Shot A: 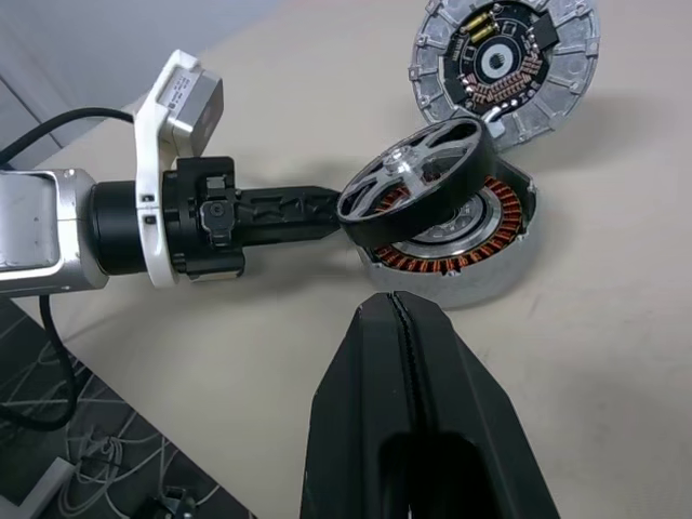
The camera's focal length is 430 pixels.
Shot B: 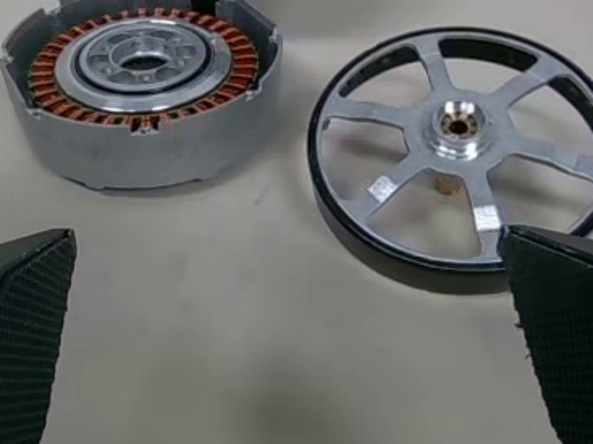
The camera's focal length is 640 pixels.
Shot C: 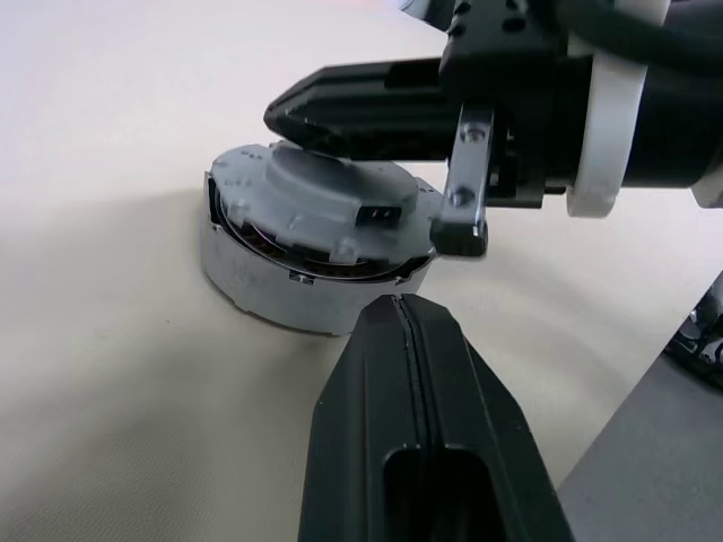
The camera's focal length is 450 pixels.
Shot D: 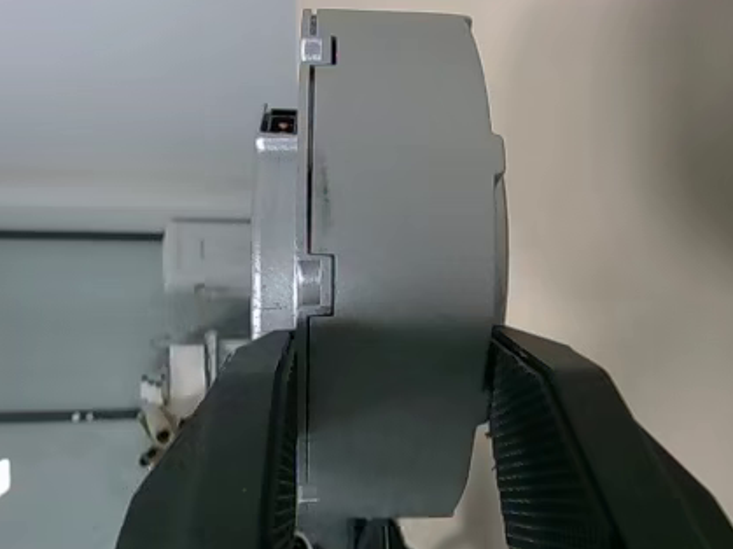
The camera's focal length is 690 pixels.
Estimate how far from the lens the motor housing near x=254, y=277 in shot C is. Approximately 14.8 cm.
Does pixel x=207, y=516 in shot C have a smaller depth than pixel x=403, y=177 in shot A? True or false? True.
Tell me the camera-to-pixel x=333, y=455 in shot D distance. Approximately 9.8 cm.
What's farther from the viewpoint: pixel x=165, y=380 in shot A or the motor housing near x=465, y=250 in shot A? Pixel x=165, y=380 in shot A.
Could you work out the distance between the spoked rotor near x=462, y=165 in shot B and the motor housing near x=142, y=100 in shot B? Approximately 9.5 cm.
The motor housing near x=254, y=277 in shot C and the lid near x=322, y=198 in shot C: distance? Approximately 3.4 cm.
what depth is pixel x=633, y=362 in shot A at Approximately 15.6 cm.
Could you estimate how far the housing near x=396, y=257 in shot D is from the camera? Approximately 9.2 cm.
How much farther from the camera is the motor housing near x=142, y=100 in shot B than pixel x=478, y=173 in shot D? 9.5 cm.
